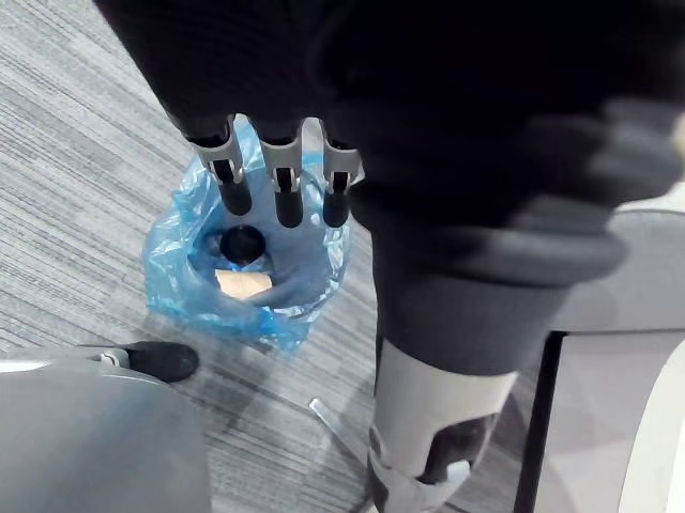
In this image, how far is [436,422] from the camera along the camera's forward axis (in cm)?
8.1

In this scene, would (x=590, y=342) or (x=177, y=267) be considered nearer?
(x=177, y=267)

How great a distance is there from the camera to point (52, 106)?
19.90 inches

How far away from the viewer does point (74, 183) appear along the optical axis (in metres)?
0.50

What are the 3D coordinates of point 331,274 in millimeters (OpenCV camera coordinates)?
(-25, 9, 431)

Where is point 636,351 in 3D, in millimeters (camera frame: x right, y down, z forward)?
(744, 216, 828)

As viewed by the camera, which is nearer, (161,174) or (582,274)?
(582,274)

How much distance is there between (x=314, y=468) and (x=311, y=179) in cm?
53.6

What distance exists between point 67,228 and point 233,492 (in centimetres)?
50.2

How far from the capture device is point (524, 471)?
34.31 inches

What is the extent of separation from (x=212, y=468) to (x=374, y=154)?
2.090ft

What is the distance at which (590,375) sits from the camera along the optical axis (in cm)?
88.6

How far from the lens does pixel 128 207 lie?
1.750 feet

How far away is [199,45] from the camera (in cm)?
6.2

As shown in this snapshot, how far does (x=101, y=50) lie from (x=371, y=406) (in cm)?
83.8

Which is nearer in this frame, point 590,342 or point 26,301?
point 26,301

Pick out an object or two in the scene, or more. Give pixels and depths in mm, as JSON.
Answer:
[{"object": "blue-bagged small bin", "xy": [182, 251], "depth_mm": 313}]

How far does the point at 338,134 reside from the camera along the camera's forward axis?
0.07 meters
